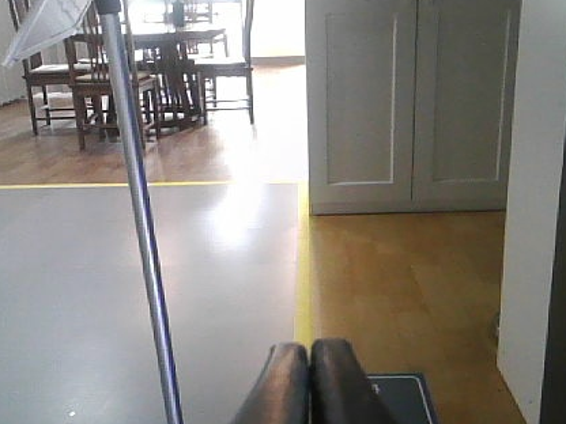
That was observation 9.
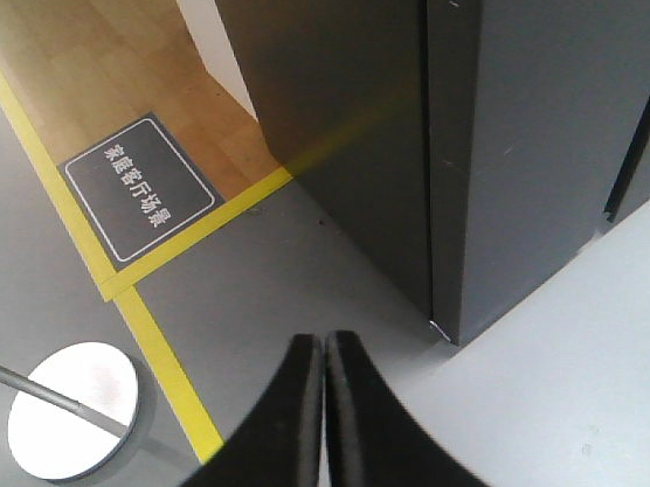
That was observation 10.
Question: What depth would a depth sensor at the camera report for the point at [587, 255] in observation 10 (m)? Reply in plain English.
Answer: Relative to the camera, the point at [587, 255] in observation 10 sits at a depth of 1.19 metres.

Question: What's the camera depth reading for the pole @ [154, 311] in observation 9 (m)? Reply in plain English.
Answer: Along the camera's viewing axis, the pole @ [154, 311] in observation 9 is 0.90 metres out.

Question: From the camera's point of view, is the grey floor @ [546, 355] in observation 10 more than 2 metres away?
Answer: No

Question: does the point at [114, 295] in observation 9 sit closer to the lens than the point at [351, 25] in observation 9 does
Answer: Yes

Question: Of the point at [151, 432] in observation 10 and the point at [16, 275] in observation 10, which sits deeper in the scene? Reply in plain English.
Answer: Between the point at [151, 432] in observation 10 and the point at [16, 275] in observation 10, the one lying at greater depth is the point at [16, 275] in observation 10.

